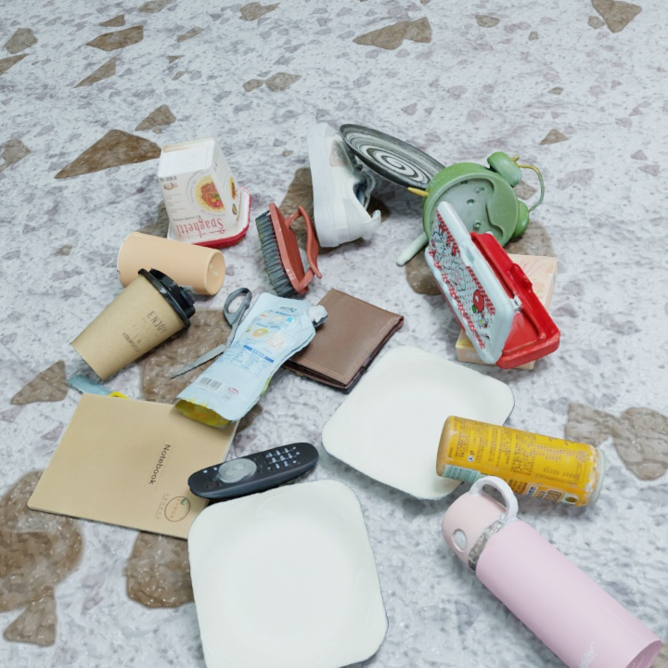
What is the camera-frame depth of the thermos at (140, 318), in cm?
103.5
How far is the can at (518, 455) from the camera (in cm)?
78.3
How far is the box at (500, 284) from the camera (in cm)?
91.8
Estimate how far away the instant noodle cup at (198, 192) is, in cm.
116.0
